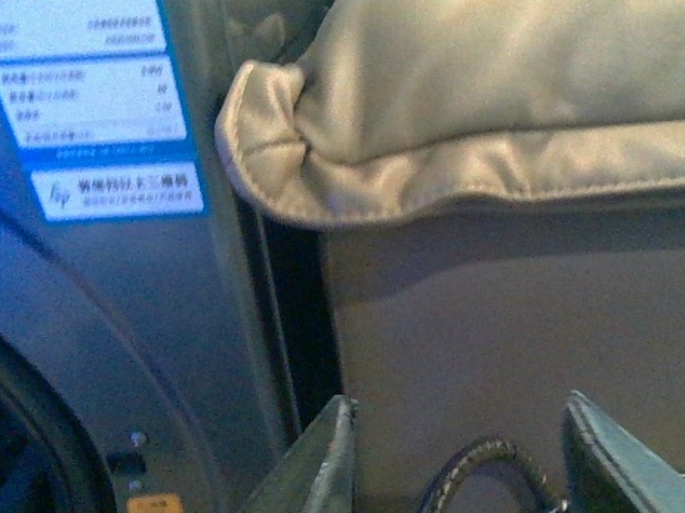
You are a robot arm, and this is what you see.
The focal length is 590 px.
Q1. Estimate depth: point column 650, row 132. Give it in centimeters. Roughly is fine. Answer in a sentence.
A1. The camera is 22 cm from point column 650, row 132.

Q2. How far is the beige cushion at column 586, row 79 from where the picture was taken? Give it in centimeters. Roughly is fine. Tell me briefly.
A2. Roughly 22 cm.

Q3. Tell me how far into the scene the washing machine at column 99, row 330 sits, measured from the camera. Give it in centimeters. Roughly is fine. Answer in a sentence.
A3. The camera is 27 cm from the washing machine at column 99, row 330.

Q4. Give me the direct distance from the washing machine at column 99, row 330 to the beige cushion at column 586, row 79. Give it in centimeters. Roughly is fine. Tell me briefly.
A4. 23 cm or so.

Q5. Distance of point column 573, row 19 from the lens? Give it in centimeters. Roughly is fine. Tell me briefly.
A5. Around 22 cm.

Q6. Depth estimate for point column 135, row 55, please. Give it in centimeters. Roughly is fine. Tell me briefly.
A6. Roughly 21 cm from the viewpoint.

Q7. Which of point column 632, row 173 and point column 633, row 420 is at the greater distance from the camera? Answer in a sentence.
A7. Point column 633, row 420 is deeper.

